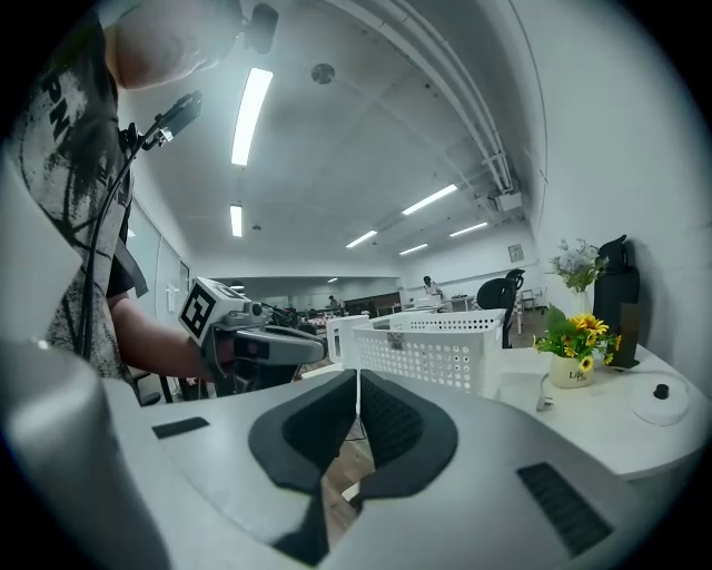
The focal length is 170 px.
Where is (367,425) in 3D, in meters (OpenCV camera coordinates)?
(0.007, 0.088, 0.088)

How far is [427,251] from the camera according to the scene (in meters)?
6.149

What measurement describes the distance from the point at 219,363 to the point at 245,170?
3842mm

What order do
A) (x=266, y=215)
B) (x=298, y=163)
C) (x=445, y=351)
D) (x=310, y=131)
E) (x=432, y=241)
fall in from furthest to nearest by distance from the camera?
(x=432, y=241)
(x=266, y=215)
(x=298, y=163)
(x=310, y=131)
(x=445, y=351)

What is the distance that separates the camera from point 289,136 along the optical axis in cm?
205.5

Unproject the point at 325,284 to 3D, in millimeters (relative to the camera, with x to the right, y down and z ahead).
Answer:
(-1169, -58, 6106)

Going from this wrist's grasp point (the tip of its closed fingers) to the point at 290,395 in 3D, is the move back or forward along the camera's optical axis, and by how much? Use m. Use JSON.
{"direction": "back", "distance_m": 0.039}

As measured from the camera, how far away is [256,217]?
4097mm

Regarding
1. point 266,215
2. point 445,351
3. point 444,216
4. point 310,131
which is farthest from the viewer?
point 444,216

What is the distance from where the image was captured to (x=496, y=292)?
72.8 centimetres

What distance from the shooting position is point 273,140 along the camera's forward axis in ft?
6.747

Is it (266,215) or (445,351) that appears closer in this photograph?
(445,351)

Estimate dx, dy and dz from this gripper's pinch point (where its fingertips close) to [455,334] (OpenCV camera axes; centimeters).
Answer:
(16.6, 2.5, 13.8)

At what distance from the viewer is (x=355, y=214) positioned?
4.772 m

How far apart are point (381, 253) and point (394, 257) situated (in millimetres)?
609

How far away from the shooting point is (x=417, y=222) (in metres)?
5.285

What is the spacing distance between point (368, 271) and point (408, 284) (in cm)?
175.7

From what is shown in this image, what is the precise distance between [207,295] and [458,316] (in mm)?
573

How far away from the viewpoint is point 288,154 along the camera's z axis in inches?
94.80

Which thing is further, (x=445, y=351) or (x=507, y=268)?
(x=507, y=268)

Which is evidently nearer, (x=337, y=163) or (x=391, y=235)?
(x=337, y=163)

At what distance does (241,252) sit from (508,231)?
879.3 centimetres

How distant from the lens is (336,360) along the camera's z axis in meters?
0.643

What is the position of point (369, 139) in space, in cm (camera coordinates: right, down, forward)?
(21.5, -249.3, 233.3)

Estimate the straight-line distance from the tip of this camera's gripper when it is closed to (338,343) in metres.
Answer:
0.591

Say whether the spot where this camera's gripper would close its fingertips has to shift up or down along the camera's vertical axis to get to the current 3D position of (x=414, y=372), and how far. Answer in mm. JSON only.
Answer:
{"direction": "down", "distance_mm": 124}

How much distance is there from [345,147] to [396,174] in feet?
4.308
